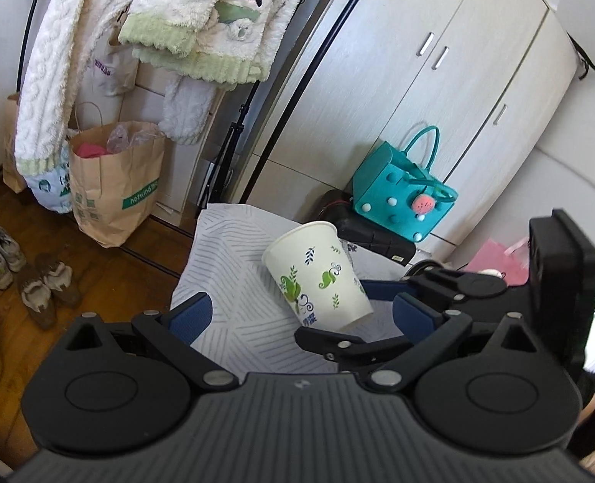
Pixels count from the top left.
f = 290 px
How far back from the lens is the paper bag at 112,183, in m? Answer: 0.664 m
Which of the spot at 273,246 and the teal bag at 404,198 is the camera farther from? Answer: the teal bag at 404,198
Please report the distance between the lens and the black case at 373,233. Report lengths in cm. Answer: 85.8 cm
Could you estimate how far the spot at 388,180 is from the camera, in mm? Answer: 775 mm
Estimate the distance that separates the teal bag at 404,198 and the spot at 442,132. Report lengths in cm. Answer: 33.8 cm
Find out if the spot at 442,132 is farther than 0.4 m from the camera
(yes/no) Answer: yes
